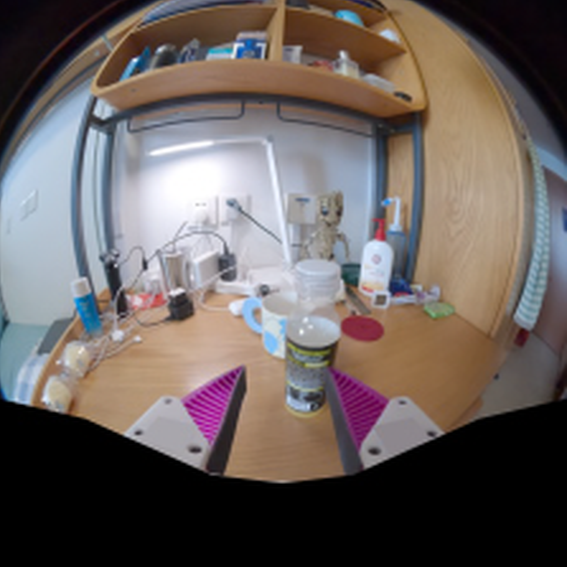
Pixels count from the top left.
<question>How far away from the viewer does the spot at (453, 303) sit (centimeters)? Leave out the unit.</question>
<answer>45.1</answer>
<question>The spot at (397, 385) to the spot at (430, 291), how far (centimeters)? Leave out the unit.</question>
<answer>36.9</answer>
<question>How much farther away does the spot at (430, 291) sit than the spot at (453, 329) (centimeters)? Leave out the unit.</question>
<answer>13.8</answer>
